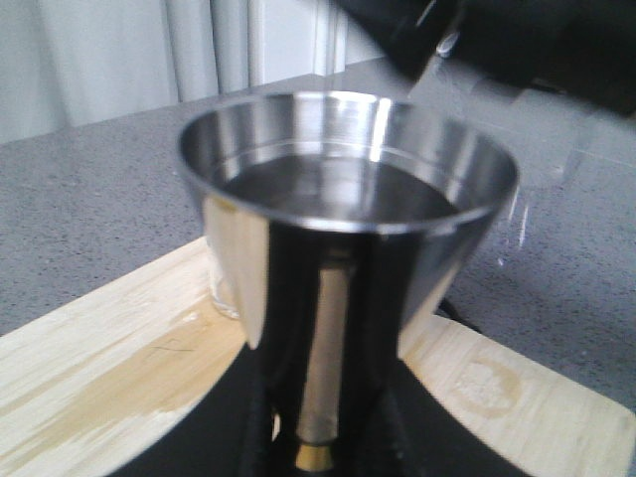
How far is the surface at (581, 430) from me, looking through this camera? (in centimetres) ~23.3cm
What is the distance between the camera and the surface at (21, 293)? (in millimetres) ~322mm
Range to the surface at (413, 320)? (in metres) ~0.070m
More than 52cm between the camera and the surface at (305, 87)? Yes
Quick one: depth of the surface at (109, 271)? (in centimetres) ~34.6cm
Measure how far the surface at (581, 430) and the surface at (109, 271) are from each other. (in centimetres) ~30.0cm
